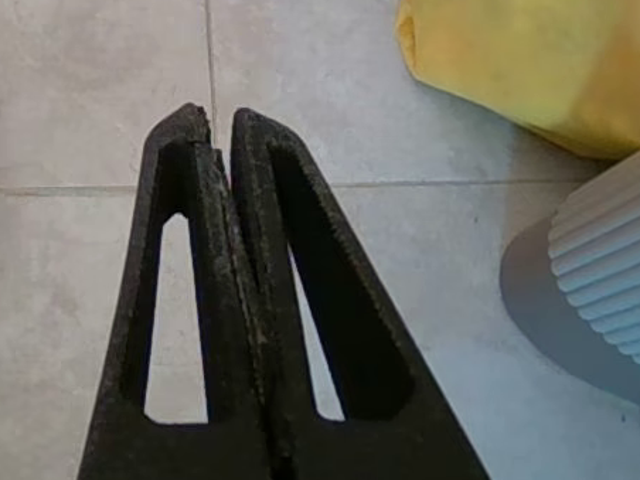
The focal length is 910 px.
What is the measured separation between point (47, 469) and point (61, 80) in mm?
294

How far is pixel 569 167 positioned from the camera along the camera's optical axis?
753 mm

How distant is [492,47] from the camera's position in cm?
66.8

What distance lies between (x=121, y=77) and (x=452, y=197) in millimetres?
274

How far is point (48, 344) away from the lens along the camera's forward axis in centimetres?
63.6

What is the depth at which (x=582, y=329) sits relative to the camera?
645mm

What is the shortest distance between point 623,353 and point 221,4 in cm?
39.1

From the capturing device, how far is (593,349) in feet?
2.162

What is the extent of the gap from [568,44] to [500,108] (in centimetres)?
7.8

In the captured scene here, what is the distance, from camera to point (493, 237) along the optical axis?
2.382ft

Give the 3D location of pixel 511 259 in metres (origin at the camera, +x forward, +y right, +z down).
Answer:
(0.698, 0.133, 0.013)

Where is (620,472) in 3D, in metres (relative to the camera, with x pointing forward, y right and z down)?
(0.703, 0.206, 0.163)

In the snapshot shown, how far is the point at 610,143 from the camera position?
666mm

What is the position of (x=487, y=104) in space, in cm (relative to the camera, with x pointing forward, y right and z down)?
(69.7, 11.8, -10.1)

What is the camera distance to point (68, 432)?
0.626 m

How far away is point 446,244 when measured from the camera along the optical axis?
0.717 meters
